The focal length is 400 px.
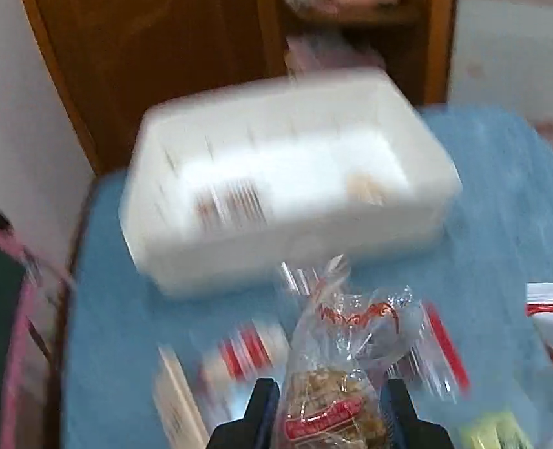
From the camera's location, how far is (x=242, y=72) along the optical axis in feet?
5.049

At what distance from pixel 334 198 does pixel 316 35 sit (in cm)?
105.7

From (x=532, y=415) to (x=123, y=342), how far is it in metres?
0.379

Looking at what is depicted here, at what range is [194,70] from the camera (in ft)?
4.937

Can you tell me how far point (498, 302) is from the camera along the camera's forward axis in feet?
1.067

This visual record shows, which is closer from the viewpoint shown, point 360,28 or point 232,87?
point 360,28

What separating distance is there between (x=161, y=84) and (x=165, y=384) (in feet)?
4.836

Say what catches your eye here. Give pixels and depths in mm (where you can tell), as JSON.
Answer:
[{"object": "table", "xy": [521, 216], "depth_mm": 397}, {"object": "white bin", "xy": [288, 183], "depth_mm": 486}, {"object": "clear nut pack", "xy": [336, 435]}, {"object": "red-and-white pack", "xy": [249, 358], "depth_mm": 304}]

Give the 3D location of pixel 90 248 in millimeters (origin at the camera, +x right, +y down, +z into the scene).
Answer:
(-235, 22, 465)

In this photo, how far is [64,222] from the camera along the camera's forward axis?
54.11 inches

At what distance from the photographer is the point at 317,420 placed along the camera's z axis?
8.3 cm

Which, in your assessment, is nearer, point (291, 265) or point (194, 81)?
point (291, 265)

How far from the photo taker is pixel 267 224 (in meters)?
0.333

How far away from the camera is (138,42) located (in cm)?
137.3

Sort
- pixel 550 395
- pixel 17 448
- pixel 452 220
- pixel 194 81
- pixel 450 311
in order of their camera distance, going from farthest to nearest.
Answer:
pixel 194 81 > pixel 17 448 > pixel 452 220 > pixel 450 311 > pixel 550 395

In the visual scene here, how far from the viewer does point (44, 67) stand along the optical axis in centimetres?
129.9

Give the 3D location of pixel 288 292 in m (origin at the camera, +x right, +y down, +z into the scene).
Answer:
(0.011, 0.064, 0.371)

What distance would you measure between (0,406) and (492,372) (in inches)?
26.16
